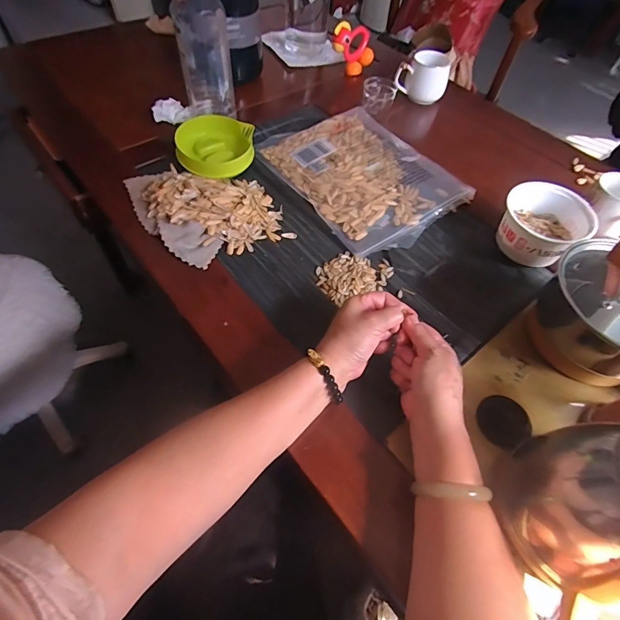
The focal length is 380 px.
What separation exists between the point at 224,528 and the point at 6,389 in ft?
2.13

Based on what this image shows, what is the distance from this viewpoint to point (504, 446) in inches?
15.88

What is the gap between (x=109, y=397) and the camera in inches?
45.38

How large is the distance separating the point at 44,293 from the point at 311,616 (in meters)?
0.82

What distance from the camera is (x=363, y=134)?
0.68m

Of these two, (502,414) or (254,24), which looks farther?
(254,24)

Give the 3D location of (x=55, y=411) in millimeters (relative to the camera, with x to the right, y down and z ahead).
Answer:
(-737, 296, 1102)

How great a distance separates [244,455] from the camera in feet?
1.05

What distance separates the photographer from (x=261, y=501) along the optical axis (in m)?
0.44

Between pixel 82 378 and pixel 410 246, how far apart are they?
1.06 metres

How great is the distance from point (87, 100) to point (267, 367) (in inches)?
33.65

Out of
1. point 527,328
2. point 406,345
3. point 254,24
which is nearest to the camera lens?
point 406,345

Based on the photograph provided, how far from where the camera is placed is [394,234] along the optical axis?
56.7 cm

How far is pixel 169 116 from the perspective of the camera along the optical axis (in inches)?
25.96

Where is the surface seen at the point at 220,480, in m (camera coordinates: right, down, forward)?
(-0.073, 0.139, 0.310)

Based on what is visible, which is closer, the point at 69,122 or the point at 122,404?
the point at 69,122

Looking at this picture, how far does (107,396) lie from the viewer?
1.15 meters

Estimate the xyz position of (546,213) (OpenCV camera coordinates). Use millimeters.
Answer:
(353, -144, 568)

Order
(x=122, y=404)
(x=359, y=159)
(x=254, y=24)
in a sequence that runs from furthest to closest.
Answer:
(x=122, y=404) > (x=254, y=24) > (x=359, y=159)

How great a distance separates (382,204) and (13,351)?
77.3 cm

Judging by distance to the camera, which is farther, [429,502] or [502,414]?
[502,414]

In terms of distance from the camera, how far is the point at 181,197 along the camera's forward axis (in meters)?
0.53

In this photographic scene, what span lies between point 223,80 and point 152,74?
391 mm
